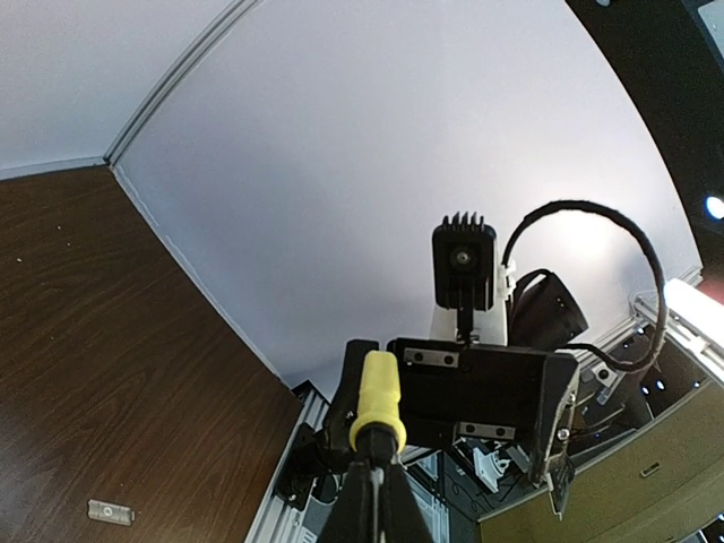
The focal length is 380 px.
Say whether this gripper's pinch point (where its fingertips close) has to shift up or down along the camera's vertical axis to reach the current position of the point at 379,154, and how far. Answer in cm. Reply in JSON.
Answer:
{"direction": "up", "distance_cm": 29.3}

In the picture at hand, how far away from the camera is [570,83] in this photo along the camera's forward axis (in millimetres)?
600

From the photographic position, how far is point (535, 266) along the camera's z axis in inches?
28.14

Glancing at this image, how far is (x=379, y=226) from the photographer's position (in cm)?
72.8

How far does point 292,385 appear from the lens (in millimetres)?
860

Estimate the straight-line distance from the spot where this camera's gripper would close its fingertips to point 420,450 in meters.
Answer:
0.87

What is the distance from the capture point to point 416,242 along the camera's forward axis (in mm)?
731

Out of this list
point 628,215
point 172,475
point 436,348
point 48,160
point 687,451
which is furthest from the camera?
point 687,451

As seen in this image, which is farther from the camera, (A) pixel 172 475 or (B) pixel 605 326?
(B) pixel 605 326

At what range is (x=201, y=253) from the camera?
2.554 ft

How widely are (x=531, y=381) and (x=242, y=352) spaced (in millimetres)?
659

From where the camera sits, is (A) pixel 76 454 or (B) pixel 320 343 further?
(B) pixel 320 343

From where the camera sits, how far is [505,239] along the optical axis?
2.328 feet

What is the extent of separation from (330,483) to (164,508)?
1.224 feet

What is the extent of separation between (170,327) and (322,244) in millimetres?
334

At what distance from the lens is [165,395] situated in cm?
52.3

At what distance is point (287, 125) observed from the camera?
683 millimetres

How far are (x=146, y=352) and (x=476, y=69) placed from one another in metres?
0.76

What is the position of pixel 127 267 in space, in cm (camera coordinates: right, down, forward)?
(-44.9, -2.8, 60.1)

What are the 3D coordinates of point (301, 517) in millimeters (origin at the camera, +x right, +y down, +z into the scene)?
(-126, 417, 584)

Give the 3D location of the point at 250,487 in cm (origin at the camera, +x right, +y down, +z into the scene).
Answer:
(-20.1, 33.6, 54.5)

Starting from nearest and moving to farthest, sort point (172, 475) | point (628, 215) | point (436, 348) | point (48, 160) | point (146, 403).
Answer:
point (436, 348)
point (172, 475)
point (146, 403)
point (48, 160)
point (628, 215)

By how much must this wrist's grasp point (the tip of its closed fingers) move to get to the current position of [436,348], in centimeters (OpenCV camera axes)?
(3.9, -1.1, 14.3)

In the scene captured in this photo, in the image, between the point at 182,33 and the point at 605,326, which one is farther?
the point at 605,326

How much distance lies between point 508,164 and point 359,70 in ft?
1.09

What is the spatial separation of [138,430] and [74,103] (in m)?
0.56

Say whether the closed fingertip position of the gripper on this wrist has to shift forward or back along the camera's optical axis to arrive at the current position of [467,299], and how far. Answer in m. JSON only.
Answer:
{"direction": "forward", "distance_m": 0.121}
